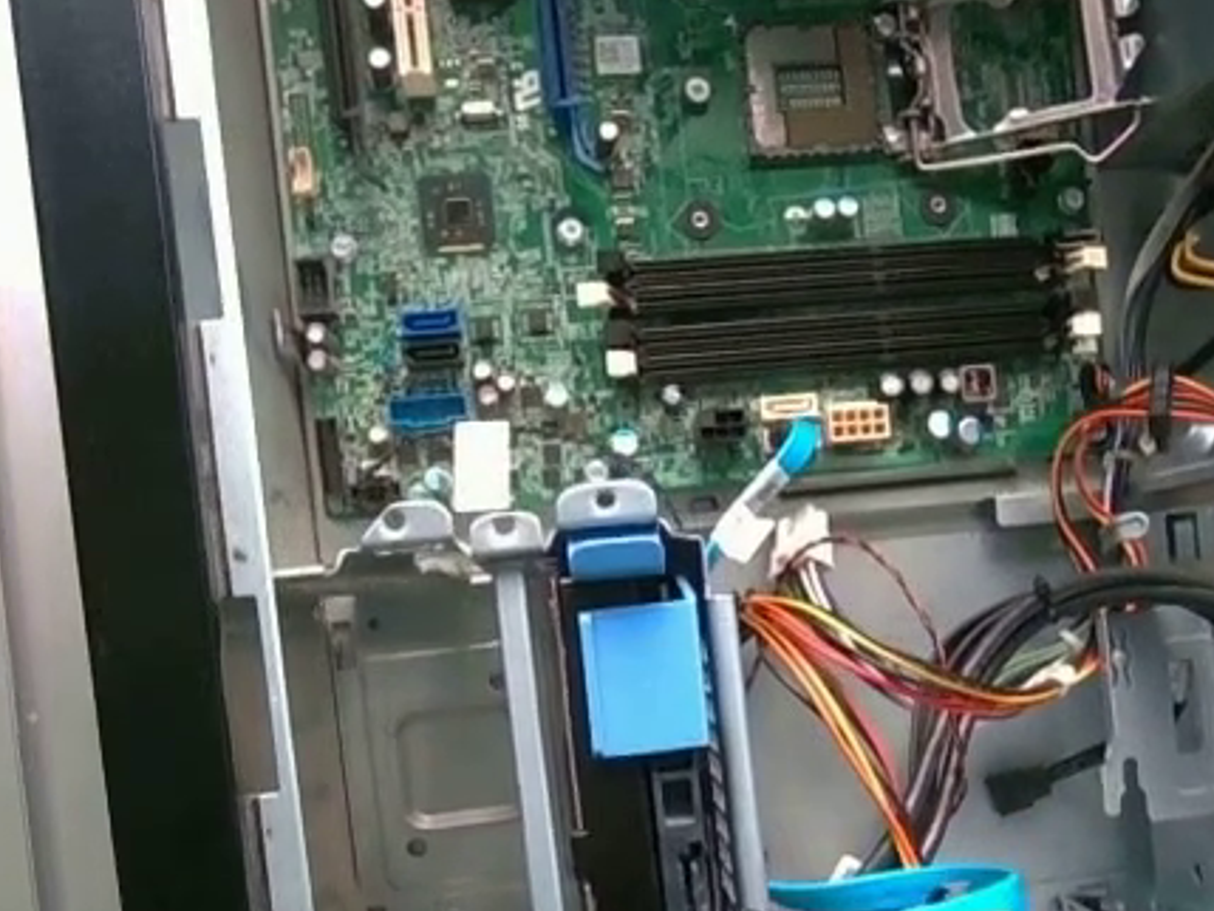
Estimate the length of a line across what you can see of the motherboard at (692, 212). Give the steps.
Actual span ≈ 24.2 cm
Edges: (290, 219), (1088, 206)
Span in pixels = sqrt((1088 - 290)^2 + (219 - 206)^2) = 798 px
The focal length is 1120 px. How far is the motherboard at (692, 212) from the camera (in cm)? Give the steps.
Distance from the camera = focal length * actual span / span in pixels = 1120 * 24.2 / 798 = 34.0 cm
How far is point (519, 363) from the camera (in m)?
0.329
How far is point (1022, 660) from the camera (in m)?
0.320
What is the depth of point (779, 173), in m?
0.340
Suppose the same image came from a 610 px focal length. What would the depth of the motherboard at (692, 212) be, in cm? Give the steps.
Distance from the camera = focal length * actual span / span in pixels = 610 * 24.2 / 798 = 18.5 cm
